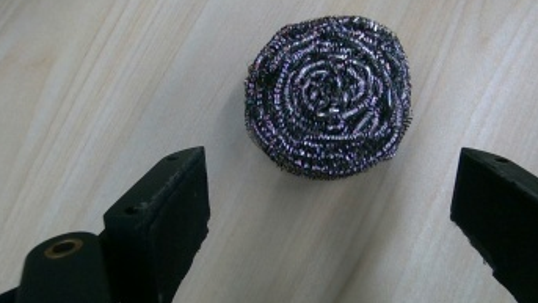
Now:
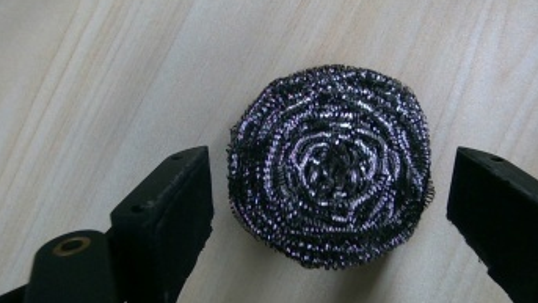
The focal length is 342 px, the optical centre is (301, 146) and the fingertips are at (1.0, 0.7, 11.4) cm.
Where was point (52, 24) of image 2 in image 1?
out of view
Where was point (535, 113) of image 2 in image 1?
[511, 75]
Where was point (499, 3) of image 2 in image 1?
out of view
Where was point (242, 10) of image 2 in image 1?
out of view
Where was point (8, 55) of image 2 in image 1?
[68, 18]
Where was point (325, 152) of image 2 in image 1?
[324, 77]
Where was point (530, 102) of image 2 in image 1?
[506, 66]
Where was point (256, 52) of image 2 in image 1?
[271, 19]
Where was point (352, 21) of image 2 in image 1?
out of view
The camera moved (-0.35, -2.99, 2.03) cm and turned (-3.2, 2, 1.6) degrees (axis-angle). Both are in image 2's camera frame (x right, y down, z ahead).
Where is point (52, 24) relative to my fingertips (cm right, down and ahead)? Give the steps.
Match in image 1: out of view, so can't triangulate
Estimated depth: about 12.8 cm
Right of the camera = (x - centre x) * depth / focal length = (52 - 301) * 12.8 / 342 = -9.3 cm
Down from the camera = (y - centre y) * depth / focal length = (24 - 146) * 12.8 / 342 = -4.6 cm
From the fingertips = (right, down, depth) - fingertips = (-9.3, -4.6, 12.8) - (1.0, 0.7, 11.4) = (-10.3, -5.3, 1.4) cm
If I closed now, would that point be between the fingertips? no
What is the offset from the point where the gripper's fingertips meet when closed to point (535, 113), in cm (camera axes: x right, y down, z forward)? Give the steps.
Match in image 1: (511, 75)
Lens distortion: small
Corrected for the turn = (511, 75) rotated by (3.2, -2, -1.6) degrees = (495, 51)
Shift in y = 51 - 113 = -62 px
Pixels from centre = 51 - 146 = -95 px
Depth = (focal length * move down - pixels from centre * move ahead) / shift = (342 * (-2.99) - (-95) * 2.03) / (-62) = (-1022.58 - (-192.85)) / (-62) = -829.73 / (-62) = 13.4 cm
Right of the camera = (x - centre x) * depth / focal length = (535 - 301) * 13.4 / 342 = 9.2 cm
Down from the camera = (y - centre y) * depth / focal length = (113 - 146) * 13.4 / 342 = -1.3 cm
From the fingertips = (right, down, depth) - fingertips = (9.2, -1.3, 13.4) - (1.0, 0.7, 11.4) = (8.2, -2.0, 2.0) cm
If I closed now, would that point be between the fingertips? no
